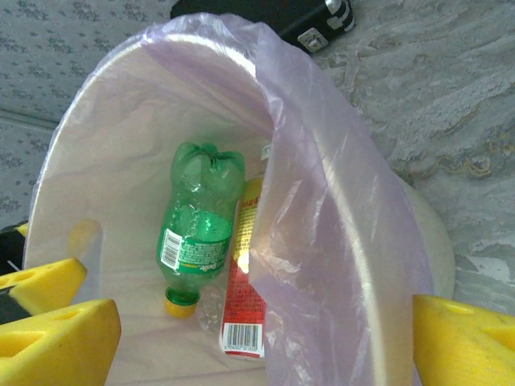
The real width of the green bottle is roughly 6 centimeters.
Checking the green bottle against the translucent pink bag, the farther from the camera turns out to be the green bottle.
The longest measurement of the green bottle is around 15 centimeters.
